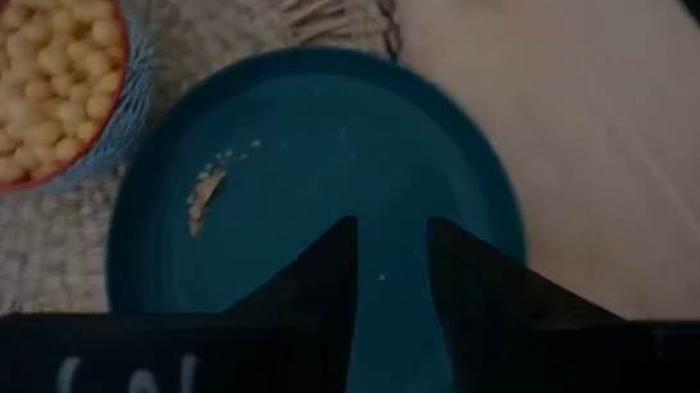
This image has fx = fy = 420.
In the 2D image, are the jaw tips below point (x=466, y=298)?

No

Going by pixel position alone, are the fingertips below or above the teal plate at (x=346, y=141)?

Below

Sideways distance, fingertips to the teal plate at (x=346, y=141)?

Left: 1.8 centimeters

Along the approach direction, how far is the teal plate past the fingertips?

11.5 centimeters

